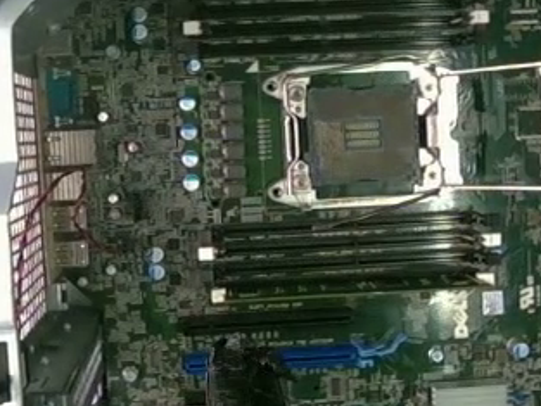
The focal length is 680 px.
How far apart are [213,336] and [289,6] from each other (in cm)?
17.8

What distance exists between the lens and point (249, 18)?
350mm

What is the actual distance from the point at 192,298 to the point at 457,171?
0.153 meters

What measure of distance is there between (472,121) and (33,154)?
226 millimetres

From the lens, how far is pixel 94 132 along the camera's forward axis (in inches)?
12.59

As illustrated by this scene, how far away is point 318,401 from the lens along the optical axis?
374 mm

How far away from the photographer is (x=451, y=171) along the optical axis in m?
0.361

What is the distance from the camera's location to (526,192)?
0.379 metres

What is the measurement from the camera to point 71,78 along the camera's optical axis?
0.341m

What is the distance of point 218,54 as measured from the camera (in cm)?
35.0

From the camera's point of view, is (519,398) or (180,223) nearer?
(180,223)

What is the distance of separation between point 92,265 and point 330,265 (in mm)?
126

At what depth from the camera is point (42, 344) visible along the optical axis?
0.940 feet

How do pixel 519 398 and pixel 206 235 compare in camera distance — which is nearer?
pixel 206 235

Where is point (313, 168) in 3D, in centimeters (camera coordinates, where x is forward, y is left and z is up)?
(36.1, -2.2, 1.8)

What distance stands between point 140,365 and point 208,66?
16.3 centimetres

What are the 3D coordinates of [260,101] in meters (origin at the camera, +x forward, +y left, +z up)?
(0.356, 0.006, 0.054)

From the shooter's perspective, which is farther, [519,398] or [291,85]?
[519,398]

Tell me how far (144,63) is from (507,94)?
0.194m

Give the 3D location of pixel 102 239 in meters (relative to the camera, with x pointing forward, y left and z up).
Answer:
(0.352, 0.088, -0.019)

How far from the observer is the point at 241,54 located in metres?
0.352
